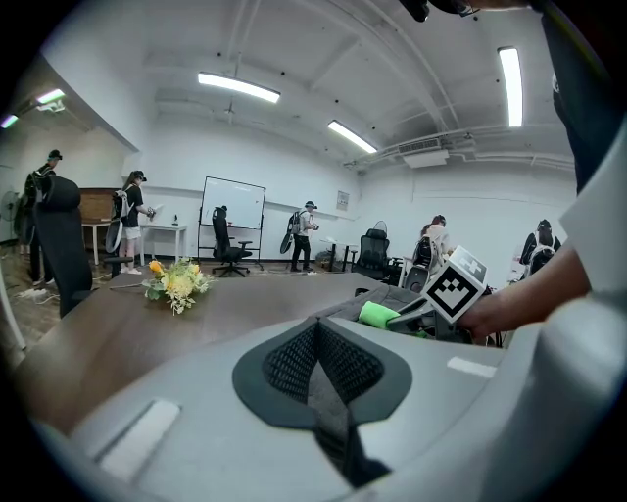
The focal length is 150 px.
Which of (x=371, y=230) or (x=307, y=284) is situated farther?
(x=371, y=230)

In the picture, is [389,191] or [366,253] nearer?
[366,253]

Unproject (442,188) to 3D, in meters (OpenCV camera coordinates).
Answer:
(2.744, -1.249, 2.498)

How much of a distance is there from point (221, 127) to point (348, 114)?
2.570m

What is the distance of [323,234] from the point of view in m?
4.090

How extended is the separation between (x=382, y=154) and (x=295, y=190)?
229.2cm

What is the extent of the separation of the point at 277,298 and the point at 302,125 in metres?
3.555

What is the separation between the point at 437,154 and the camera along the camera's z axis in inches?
80.77

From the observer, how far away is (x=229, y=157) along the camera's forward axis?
2.523 metres

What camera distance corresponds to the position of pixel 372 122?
2347mm

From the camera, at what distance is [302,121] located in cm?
252.6

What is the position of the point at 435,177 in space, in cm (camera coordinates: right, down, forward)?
(269.6, -154.0, 260.8)

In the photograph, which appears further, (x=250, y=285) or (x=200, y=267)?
(x=200, y=267)

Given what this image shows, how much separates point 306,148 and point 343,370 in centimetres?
413.8

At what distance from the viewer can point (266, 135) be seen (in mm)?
2788

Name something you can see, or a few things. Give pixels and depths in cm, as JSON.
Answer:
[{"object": "cloth", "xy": [377, 315], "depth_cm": 27.9}, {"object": "backpack", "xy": [337, 306], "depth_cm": 34.8}]

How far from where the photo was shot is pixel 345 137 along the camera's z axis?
2.943m

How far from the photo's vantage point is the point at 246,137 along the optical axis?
2585mm
